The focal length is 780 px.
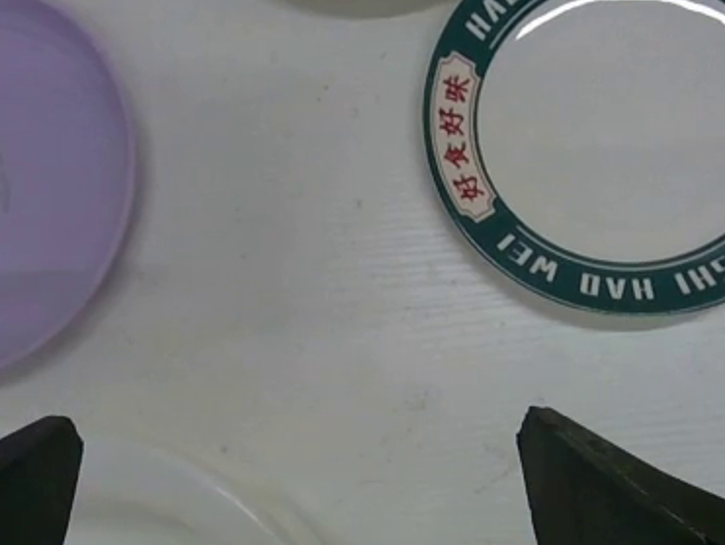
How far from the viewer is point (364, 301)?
35.6 centimetres

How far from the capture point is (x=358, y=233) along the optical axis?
0.362 metres

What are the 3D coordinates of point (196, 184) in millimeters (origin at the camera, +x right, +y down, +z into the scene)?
(-81, -42, 374)

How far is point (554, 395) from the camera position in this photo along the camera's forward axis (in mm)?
340

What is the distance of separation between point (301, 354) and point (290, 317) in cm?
1.8

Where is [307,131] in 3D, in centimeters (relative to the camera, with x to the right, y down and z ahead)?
(-2.7, -6.6, 37.3)

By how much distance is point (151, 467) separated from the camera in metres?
0.206

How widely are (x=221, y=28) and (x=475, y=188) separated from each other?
0.493 feet

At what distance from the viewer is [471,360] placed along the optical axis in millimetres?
346

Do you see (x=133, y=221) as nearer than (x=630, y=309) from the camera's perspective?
No

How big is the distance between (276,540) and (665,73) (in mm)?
272

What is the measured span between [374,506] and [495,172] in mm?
159

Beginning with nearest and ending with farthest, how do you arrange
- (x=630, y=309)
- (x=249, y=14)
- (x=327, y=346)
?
(x=630, y=309) < (x=327, y=346) < (x=249, y=14)

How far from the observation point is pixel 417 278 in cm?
35.5

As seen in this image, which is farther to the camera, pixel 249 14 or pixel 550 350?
pixel 249 14

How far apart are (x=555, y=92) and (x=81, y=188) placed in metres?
0.230

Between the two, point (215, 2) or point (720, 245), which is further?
point (215, 2)

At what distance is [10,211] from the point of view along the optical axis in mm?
381

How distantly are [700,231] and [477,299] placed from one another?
0.324ft

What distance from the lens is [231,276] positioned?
0.365m

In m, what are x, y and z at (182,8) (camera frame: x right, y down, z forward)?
(-0.090, -0.131, 0.391)

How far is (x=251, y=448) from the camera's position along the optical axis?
35.0 cm

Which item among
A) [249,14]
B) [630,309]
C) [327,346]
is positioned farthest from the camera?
[249,14]
